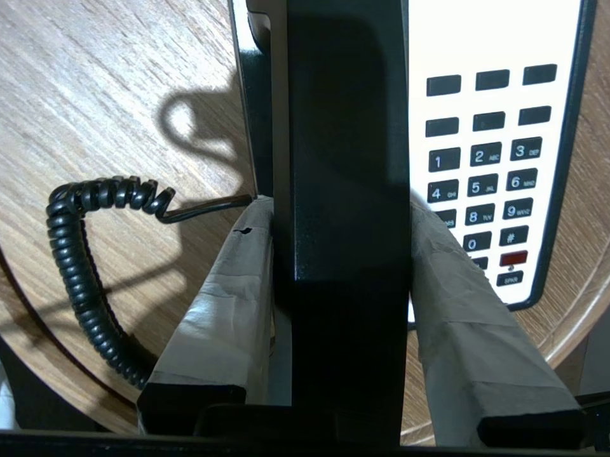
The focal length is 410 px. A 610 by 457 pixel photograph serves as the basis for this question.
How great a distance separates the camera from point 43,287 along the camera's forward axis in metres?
0.235

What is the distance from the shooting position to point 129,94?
0.706 feet

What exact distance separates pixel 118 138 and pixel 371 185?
0.571 feet

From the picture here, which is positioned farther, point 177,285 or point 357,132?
point 177,285

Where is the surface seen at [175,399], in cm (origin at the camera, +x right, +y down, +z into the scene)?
(-1.8, 2.4, 5.8)

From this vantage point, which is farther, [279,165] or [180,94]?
[180,94]

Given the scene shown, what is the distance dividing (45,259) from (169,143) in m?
0.097

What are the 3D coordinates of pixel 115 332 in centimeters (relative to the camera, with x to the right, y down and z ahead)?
(-11.2, 6.2, 24.4)

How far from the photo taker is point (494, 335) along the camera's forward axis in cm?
7.0

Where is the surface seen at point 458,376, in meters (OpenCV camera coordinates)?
(0.024, 0.024, 0.066)

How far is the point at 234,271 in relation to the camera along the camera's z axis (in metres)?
0.085

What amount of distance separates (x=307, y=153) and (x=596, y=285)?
246 mm

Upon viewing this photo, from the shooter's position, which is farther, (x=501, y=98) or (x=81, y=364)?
(x=81, y=364)

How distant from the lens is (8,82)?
204 mm

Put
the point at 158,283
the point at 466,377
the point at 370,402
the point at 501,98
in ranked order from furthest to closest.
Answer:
1. the point at 158,283
2. the point at 501,98
3. the point at 370,402
4. the point at 466,377

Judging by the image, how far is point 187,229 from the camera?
0.238m

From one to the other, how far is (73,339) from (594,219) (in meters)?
0.322

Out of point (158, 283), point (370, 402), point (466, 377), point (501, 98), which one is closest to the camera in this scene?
point (466, 377)

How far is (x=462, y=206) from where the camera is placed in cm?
20.6

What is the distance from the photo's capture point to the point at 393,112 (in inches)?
3.81

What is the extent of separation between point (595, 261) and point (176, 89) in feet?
0.896

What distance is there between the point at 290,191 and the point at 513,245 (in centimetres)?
16.8

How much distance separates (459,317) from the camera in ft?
0.241
